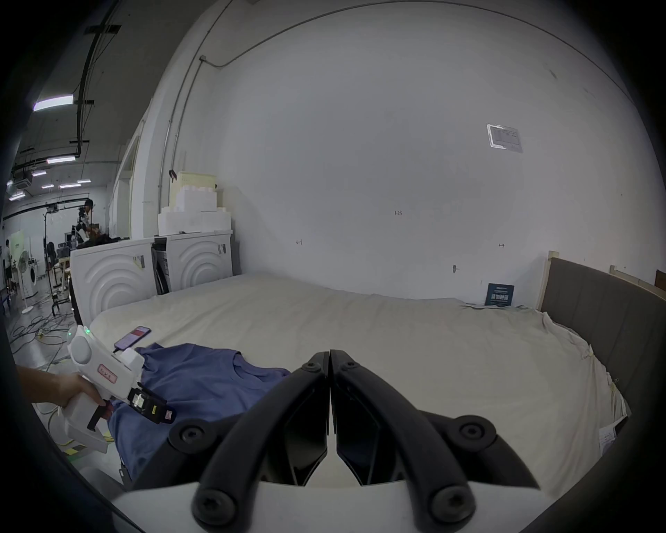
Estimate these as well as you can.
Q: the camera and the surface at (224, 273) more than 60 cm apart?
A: Yes
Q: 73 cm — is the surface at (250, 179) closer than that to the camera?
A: No
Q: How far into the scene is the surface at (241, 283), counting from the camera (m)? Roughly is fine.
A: 1.15
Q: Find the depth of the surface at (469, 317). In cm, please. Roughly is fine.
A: 72
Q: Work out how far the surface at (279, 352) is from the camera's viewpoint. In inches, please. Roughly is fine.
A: 21
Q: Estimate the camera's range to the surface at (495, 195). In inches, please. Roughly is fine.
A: 31
